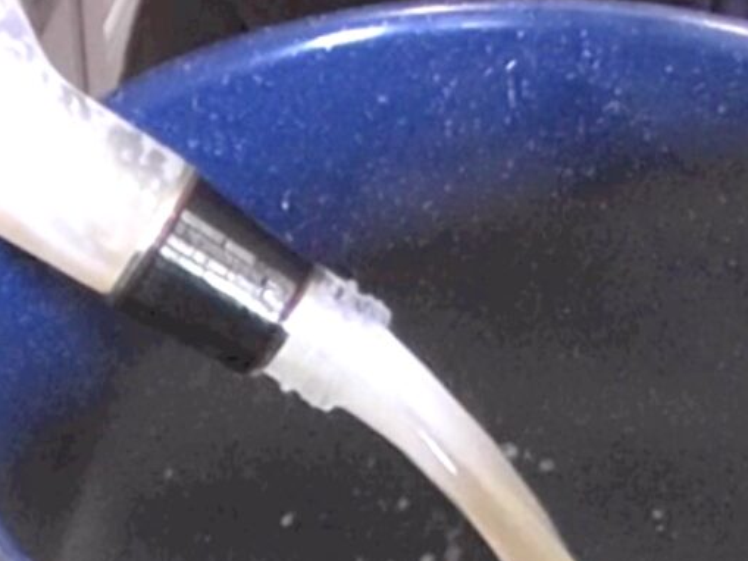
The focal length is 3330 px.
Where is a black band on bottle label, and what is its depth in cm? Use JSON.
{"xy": [216, 282], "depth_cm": 83.7}
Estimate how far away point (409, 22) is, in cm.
86.8
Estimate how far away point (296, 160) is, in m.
0.896
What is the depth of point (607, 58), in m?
0.883
